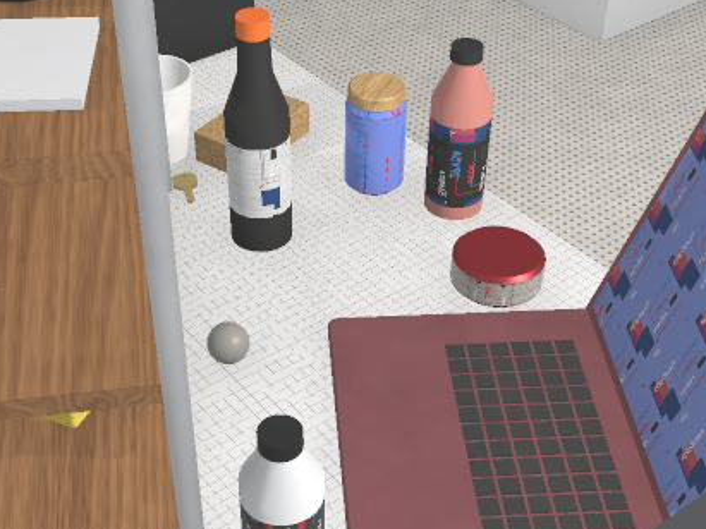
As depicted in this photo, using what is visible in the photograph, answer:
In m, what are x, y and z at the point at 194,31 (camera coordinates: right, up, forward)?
(-0.193, 0.284, 1.411)

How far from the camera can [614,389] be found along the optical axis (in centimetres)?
95.2

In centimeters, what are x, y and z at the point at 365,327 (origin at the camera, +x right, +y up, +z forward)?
(1.0, -5.5, 100.6)

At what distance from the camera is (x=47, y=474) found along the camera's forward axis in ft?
2.819

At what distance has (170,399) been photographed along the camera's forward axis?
69.8cm

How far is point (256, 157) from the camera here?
3.413ft

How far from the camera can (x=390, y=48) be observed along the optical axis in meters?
2.700

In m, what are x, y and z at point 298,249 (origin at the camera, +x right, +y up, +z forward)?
(-0.053, 0.014, 1.111)

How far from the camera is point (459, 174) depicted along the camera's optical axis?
3.672 ft

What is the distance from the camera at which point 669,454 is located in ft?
2.805

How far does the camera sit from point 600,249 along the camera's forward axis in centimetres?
211.2

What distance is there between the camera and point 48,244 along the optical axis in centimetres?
80.7

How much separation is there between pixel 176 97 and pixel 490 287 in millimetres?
382
